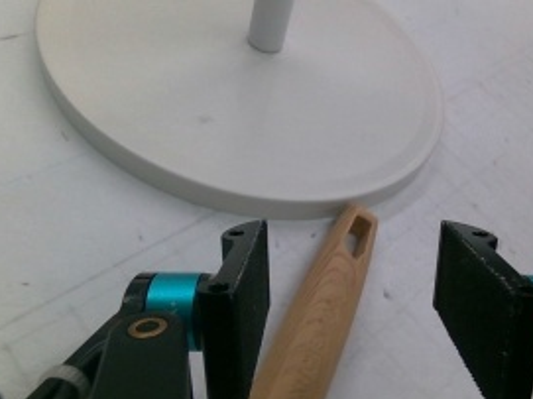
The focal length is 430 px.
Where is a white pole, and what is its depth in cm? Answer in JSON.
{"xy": [268, 24], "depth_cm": 21.0}
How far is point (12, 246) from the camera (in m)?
0.143
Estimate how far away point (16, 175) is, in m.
0.157
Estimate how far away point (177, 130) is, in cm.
17.7
